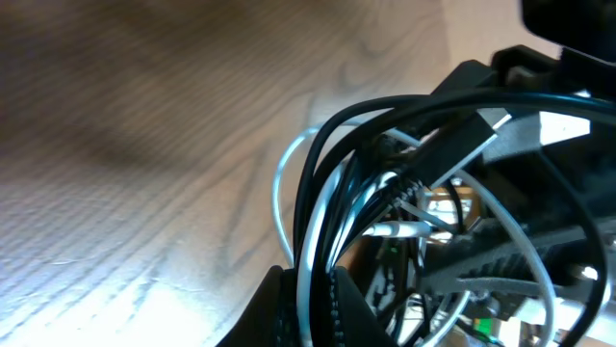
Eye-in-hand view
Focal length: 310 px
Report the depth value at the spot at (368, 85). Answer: roughly 40.5 cm
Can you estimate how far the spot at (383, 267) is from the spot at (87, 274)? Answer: roughly 30.1 cm
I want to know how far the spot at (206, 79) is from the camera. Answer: roughly 21.4 cm
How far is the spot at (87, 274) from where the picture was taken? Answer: roughly 15.9 cm
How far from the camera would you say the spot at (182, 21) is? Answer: roughly 19.9 cm
